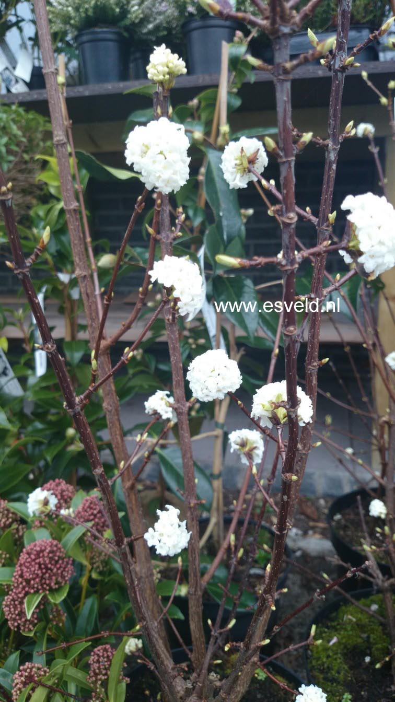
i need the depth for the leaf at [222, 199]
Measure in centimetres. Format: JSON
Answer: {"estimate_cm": 75.3}
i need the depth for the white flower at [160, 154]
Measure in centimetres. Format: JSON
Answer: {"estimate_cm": 50.9}
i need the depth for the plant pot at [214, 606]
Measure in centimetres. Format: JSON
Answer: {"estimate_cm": 82.9}
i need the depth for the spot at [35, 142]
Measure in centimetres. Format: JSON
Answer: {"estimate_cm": 94.9}
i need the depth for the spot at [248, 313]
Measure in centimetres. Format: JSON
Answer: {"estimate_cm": 77.5}
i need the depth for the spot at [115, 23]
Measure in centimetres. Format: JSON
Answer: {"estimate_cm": 108.9}
